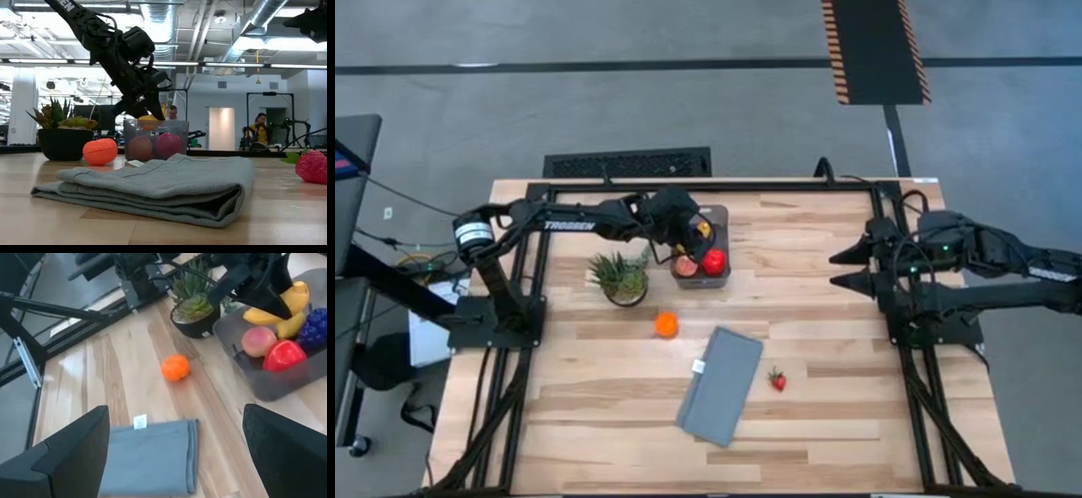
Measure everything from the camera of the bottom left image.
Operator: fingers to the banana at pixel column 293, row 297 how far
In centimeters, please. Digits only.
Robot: 33.0
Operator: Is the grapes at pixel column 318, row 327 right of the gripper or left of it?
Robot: right
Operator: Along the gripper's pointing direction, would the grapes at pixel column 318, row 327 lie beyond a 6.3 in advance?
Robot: Yes.
